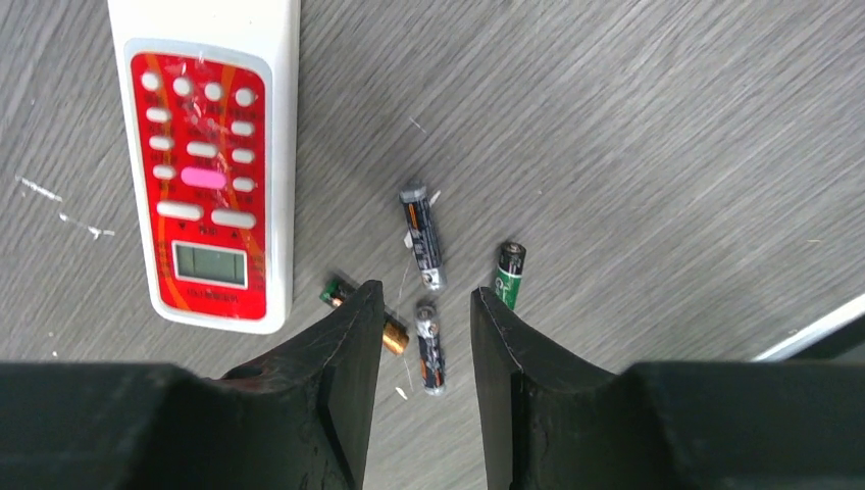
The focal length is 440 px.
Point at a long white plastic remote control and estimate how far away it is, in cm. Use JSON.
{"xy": [205, 51], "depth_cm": 13.3}
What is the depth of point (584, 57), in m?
0.15
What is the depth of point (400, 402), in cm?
21.4
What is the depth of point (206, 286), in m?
0.17
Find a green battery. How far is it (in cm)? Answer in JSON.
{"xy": [512, 250], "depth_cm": 17.0}
